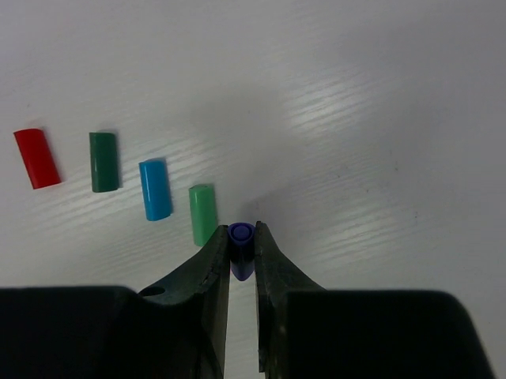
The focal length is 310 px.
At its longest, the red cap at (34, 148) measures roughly 3 centimetres.
